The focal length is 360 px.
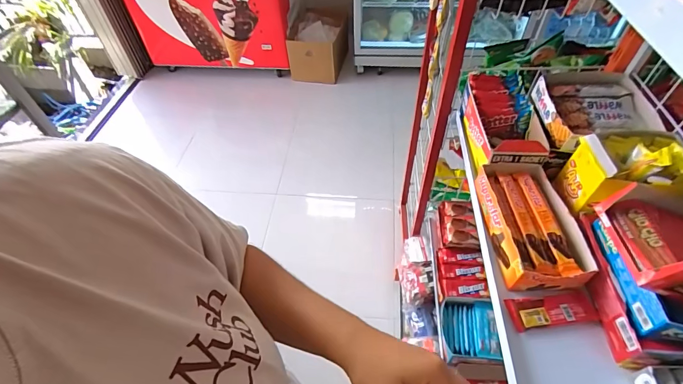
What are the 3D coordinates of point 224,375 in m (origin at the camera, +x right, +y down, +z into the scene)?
(-0.081, 0.127, 0.247)

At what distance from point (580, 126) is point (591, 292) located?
295mm

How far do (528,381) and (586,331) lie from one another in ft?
0.349

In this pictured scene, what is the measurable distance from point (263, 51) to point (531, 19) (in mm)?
1743

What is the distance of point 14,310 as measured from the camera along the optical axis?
0.165 meters

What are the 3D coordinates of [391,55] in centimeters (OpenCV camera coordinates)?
(34.3, -93.8, 245.6)

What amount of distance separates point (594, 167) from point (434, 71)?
18.59 inches

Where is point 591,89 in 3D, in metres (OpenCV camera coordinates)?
(0.475, -0.196, 0.679)

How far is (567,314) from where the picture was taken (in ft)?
1.658

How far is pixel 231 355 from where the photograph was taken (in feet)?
0.827

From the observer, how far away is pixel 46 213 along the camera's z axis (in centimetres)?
19.0

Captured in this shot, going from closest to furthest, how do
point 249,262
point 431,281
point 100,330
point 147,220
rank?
point 100,330, point 147,220, point 249,262, point 431,281

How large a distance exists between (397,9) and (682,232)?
2.206 metres

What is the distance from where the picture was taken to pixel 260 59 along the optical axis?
2628 millimetres

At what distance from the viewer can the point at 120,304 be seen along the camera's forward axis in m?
0.198

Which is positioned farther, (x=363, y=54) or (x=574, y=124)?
(x=363, y=54)

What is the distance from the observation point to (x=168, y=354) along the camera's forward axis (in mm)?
218

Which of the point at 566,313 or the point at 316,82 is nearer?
the point at 566,313

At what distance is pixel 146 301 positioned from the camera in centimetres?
21.3

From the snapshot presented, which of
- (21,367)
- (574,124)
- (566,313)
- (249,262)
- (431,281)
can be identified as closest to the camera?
(21,367)

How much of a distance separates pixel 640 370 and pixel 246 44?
272.4 centimetres

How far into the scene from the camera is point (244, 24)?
2.502 meters

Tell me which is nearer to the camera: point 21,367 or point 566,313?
point 21,367
